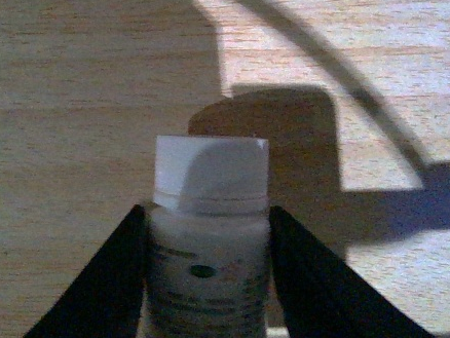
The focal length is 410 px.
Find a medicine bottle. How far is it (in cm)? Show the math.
Pixel: (209, 225)
Edge pixels: (149, 252), (268, 257)
Size in pixels = sqrt((268 - 149)^2 + (257 - 252)^2) = 119 px
Physical size ≈ 2.6 cm
Depth = focal length * physical size / size in pixels = 410 * 2.6 / 119 = 9.0 cm
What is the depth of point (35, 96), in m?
0.113
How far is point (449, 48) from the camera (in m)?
0.108
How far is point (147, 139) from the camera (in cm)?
11.2
